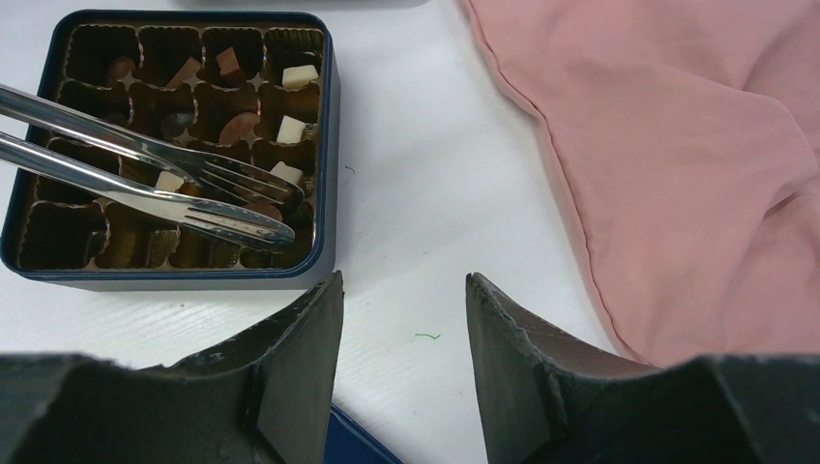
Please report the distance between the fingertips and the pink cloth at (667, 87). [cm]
That's about 27.5 cm.

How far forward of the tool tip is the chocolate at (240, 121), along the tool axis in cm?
The chocolate at (240, 121) is 17.3 cm ahead.

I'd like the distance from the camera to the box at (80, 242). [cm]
28.2 cm, roughly.

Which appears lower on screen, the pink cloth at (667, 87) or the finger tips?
In the image, the finger tips appear lower than the pink cloth at (667, 87).

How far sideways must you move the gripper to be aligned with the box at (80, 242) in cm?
It comes to 22.1 cm to the left.

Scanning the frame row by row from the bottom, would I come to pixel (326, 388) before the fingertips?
Yes.

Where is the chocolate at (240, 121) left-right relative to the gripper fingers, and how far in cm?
12.0 cm to the left, approximately.

